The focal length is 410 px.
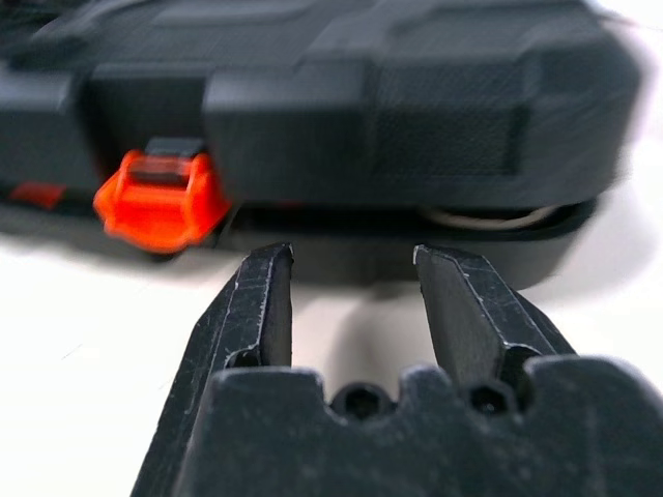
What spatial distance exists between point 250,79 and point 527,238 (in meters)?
0.084

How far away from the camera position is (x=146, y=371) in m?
0.125

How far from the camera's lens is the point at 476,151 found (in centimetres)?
9.1

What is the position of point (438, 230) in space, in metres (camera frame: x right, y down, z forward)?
(0.032, -0.005, 0.117)

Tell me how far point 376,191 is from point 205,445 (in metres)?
0.070

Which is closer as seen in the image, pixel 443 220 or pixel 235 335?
pixel 235 335

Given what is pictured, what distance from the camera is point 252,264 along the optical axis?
0.277ft

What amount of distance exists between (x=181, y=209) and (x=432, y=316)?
7.0 cm

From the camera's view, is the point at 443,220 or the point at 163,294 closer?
the point at 443,220

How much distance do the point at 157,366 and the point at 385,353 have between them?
0.233 feet

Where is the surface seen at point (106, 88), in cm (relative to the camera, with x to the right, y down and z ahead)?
(-6.1, -4.3, 10.9)

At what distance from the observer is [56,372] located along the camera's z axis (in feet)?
0.412

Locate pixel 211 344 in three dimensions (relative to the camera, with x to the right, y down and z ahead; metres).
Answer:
(-0.018, 0.015, 0.063)

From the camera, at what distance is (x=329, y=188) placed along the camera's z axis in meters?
0.104

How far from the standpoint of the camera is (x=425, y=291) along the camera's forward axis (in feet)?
0.332

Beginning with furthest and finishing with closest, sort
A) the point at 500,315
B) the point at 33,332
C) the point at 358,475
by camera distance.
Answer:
the point at 33,332, the point at 500,315, the point at 358,475

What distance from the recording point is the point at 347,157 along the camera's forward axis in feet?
0.317

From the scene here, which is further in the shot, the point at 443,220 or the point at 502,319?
the point at 443,220

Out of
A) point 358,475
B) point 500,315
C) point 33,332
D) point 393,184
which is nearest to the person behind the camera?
point 358,475

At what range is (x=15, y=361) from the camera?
0.129 meters

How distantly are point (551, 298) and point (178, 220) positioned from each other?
0.387 ft

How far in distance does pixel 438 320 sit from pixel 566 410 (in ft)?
0.124

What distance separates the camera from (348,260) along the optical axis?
5.13 inches
